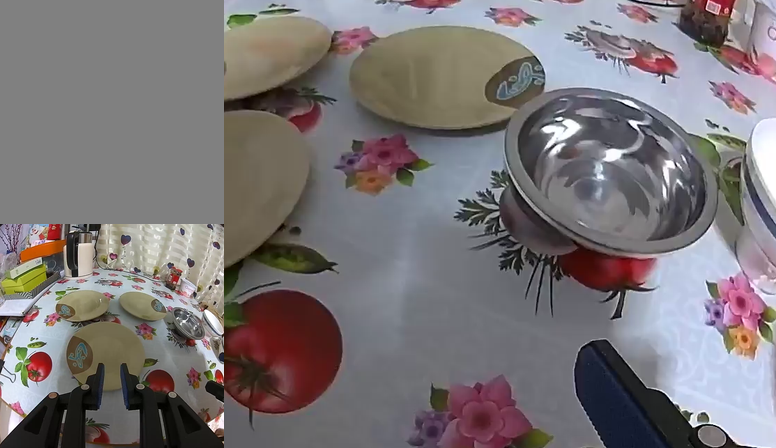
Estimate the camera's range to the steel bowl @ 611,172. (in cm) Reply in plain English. 27.6 centimeters.
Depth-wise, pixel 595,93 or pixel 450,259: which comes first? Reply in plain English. That would be pixel 450,259.
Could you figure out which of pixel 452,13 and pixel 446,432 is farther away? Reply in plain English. The more distant is pixel 452,13.
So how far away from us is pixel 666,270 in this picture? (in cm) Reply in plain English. I'd estimate 24.0 centimeters.
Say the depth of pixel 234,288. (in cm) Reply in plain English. Around 19.7 centimeters.
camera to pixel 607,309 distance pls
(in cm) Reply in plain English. Its depth is about 22.1 centimeters.
